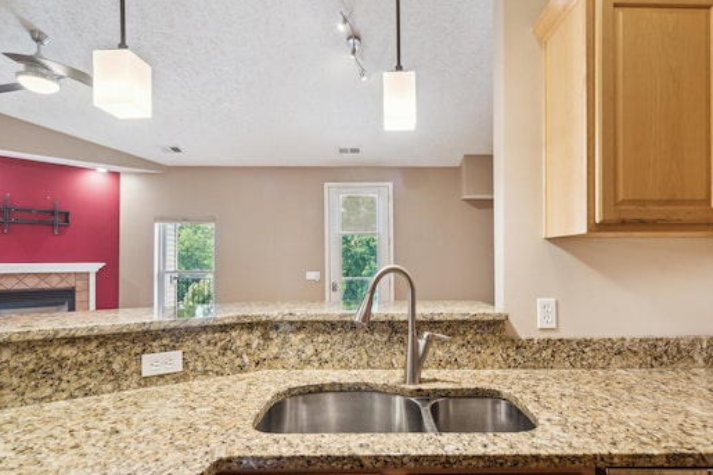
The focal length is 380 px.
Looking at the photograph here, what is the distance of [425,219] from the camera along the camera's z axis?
5.36 meters

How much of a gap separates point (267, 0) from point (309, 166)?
9.66 ft

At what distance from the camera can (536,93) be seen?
1.41m

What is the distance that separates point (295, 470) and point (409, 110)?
1253 mm

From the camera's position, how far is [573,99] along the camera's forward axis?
1.18m

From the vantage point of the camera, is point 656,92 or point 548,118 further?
point 548,118

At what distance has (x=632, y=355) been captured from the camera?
1.32 m

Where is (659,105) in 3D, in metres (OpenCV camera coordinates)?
(0.90, -0.39, 1.07)

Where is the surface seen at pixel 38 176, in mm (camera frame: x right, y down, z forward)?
(-3738, -707, 4887)

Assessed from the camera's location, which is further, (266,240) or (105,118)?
(266,240)

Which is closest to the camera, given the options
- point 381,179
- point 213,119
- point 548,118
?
point 548,118

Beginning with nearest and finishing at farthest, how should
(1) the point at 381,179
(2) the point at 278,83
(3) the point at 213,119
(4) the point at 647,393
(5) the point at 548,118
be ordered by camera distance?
(4) the point at 647,393, (5) the point at 548,118, (2) the point at 278,83, (3) the point at 213,119, (1) the point at 381,179

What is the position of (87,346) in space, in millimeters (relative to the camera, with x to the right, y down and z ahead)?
(-807, 335, 1218)

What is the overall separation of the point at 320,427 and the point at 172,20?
2.85 m

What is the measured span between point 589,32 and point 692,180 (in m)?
0.53

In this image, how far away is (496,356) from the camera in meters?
1.36

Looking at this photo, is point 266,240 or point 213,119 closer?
point 213,119

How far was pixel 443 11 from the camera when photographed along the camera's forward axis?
258 centimetres

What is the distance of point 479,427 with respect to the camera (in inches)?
46.5

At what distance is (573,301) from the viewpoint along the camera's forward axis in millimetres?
1367

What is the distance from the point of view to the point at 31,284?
4.79 m

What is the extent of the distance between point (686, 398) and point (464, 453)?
78 centimetres

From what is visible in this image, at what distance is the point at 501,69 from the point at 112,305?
5852 mm
